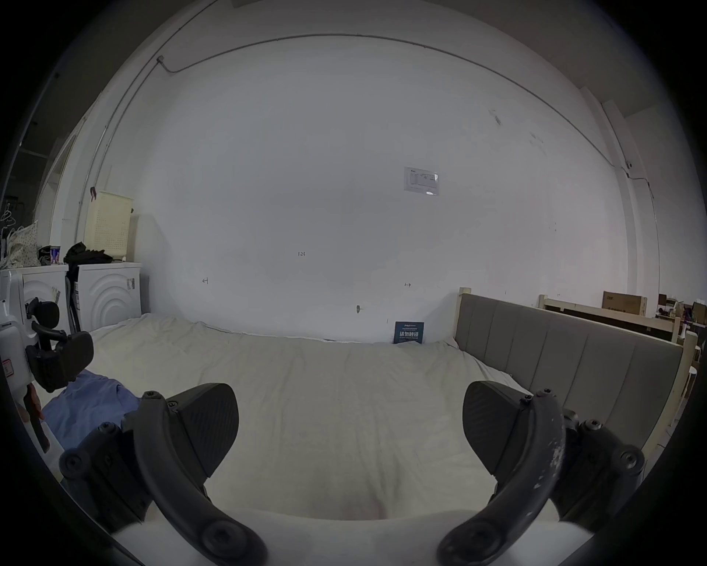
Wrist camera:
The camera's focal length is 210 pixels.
Input: Of the spot at [337, 209] and the spot at [390, 428], is the latter farther from the camera? Answer yes or no.
Output: no
Input: Estimate the distance from the camera to the spot at [415, 332].
Output: Close to 119.3 cm.
Input: What distance separates the spot at [418, 166] from the camera?
Output: Roughly 113.9 cm.
Input: How far away from the viewer does the spot at [341, 309] sit?
Output: Approximately 116.7 cm.
Input: From this vantage point, how far off is the spot at [471, 145]?
Output: It's about 113.8 cm away.
Input: Depth of the spot at [276, 153] from the viewer?
Output: It's about 109.4 cm away.
